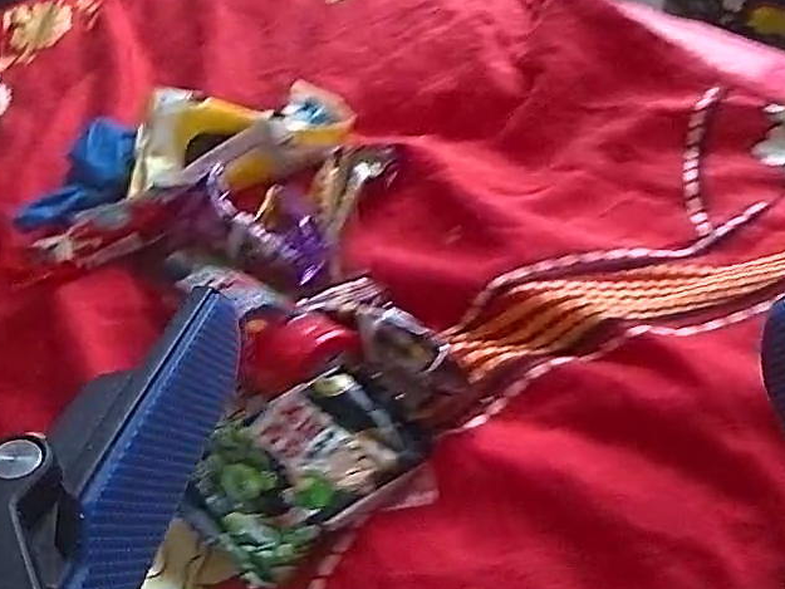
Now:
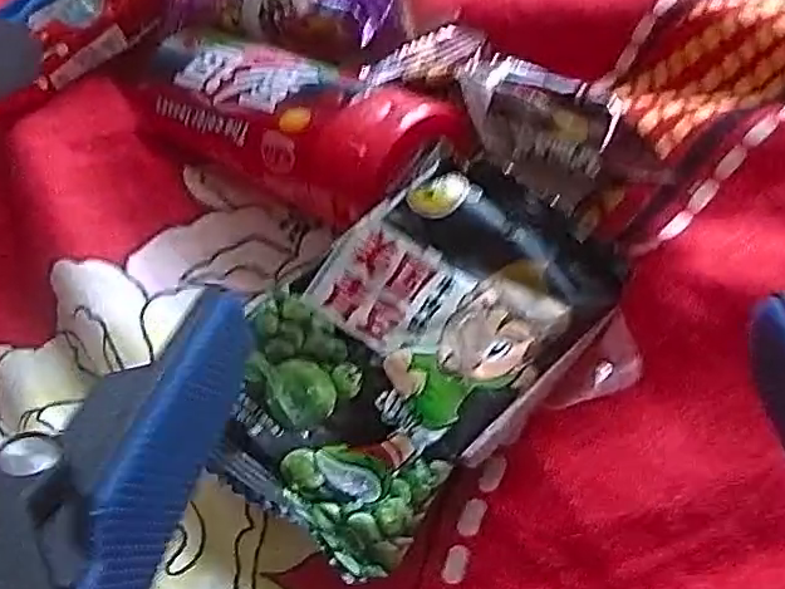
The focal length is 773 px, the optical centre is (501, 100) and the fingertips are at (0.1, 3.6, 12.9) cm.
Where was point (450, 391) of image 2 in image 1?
[324, 490]
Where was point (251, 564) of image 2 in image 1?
[195, 578]
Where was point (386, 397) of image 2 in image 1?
[288, 491]
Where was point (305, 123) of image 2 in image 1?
[261, 329]
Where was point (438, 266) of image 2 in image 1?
[328, 424]
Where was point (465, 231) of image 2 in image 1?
[345, 406]
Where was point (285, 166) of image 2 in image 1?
[245, 353]
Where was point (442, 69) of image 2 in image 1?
[350, 307]
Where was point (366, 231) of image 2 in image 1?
[289, 398]
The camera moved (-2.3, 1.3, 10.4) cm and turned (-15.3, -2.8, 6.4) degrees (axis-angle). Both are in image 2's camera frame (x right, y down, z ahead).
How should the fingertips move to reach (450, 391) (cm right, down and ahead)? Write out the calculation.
Match in image 1: (324, 490)
Lens distortion: too large to triangulate
Depth by eye ≈ 12.0 cm
Right of the camera ≈ -0.8 cm
Down from the camera ≈ 4.8 cm
Offset = (right, down, depth) − fingertips = (-0.8, 4.8, 12.0) − (0.1, 3.6, 12.9) = (-0.9, 1.2, -0.9) cm
Would closing now pinch that exact spot? yes
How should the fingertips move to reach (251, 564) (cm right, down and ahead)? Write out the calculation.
Match in image 1: (195, 578)
Lens distortion: too large to triangulate
Depth by eye ≈ 11.6 cm
Right of the camera ≈ -4.5 cm
Down from the camera ≈ 8.4 cm
Offset = (right, down, depth) − fingertips = (-4.5, 8.4, 11.6) − (0.1, 3.6, 12.9) = (-4.6, 4.8, -1.3) cm
Would closing now pinch that exact spot? no
